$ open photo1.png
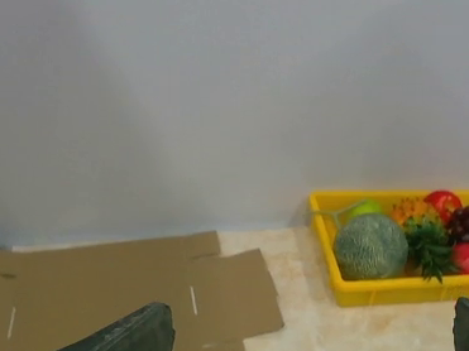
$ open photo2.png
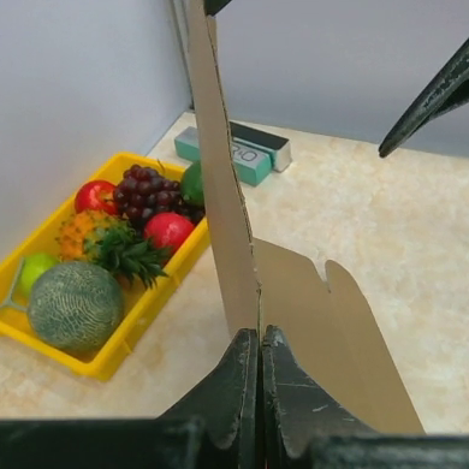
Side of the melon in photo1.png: right.
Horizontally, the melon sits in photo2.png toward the left.
